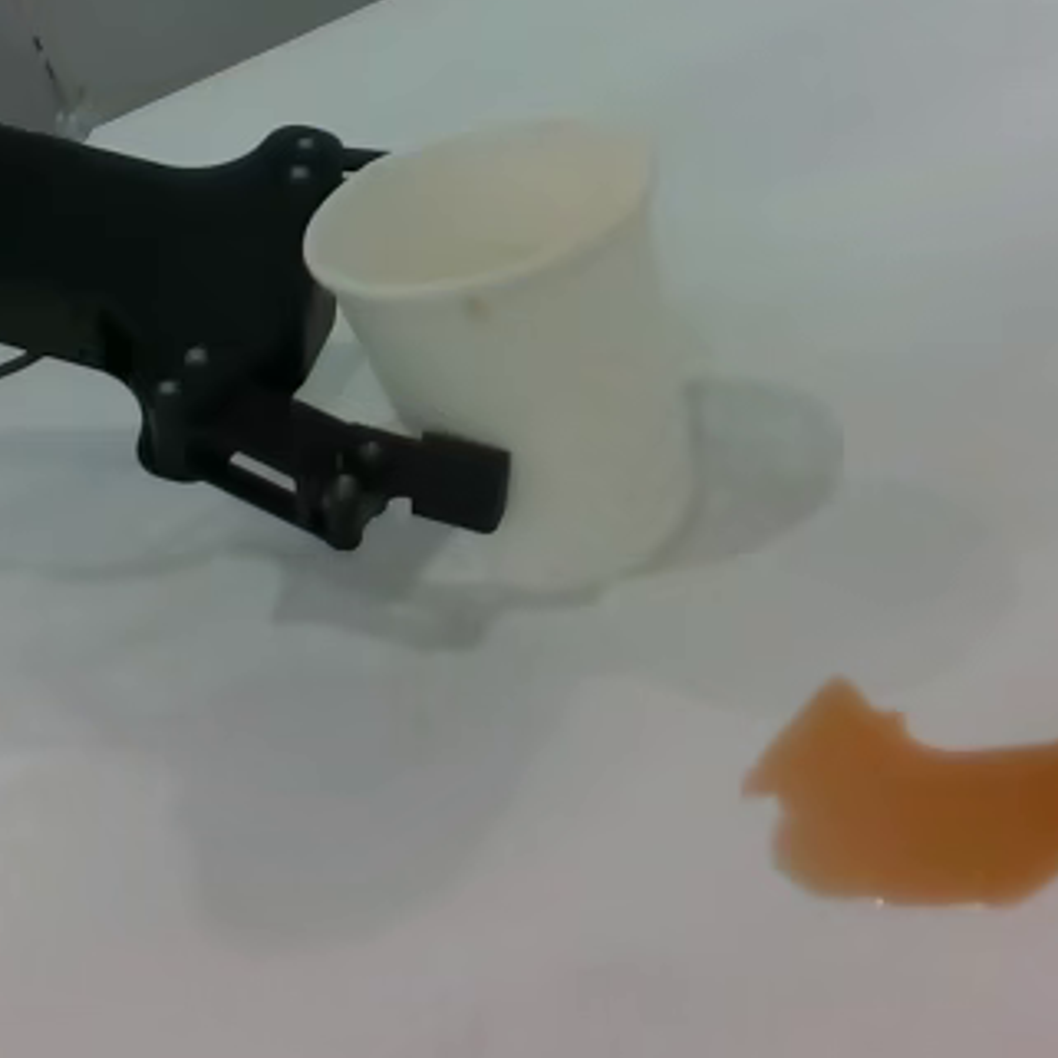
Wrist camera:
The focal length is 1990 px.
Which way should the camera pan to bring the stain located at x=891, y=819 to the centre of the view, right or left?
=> Right
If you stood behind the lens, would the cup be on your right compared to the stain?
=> No
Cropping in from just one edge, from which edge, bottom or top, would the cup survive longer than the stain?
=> Bottom
